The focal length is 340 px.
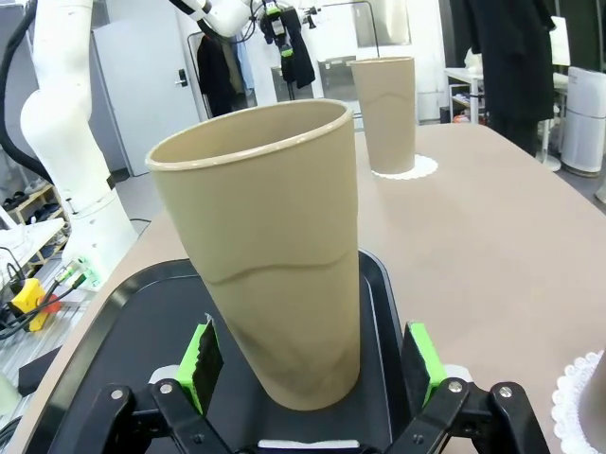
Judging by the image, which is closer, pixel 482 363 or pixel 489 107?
pixel 482 363

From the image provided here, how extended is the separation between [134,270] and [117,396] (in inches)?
12.02

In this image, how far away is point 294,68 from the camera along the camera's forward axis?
3180 mm

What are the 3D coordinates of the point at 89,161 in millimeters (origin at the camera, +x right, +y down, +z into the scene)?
(-379, -128, 500)

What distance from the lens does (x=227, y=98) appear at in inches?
133.06

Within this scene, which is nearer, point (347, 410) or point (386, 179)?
point (347, 410)

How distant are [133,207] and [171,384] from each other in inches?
127.85

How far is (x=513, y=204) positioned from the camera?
342 mm

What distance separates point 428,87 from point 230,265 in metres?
3.96

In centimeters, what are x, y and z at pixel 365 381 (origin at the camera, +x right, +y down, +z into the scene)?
(3.5, 8.9, 19.5)

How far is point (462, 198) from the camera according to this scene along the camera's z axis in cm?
37.5

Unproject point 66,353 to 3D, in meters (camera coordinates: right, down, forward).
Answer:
(-0.224, 0.109, 0.249)

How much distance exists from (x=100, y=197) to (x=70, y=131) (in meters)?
0.14

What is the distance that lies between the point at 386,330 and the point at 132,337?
0.686 ft

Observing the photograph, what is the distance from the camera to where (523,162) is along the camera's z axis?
43.7cm

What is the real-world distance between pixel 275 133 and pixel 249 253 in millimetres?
79

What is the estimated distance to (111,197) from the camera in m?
0.56

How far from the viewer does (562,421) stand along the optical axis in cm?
13.7

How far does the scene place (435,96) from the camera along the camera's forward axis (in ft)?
11.41

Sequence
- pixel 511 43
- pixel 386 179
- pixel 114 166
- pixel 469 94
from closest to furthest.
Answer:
pixel 386 179, pixel 511 43, pixel 469 94, pixel 114 166

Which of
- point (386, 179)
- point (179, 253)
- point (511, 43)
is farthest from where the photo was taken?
point (511, 43)

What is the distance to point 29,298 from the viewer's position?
0.49 m

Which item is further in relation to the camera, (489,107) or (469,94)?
(469,94)
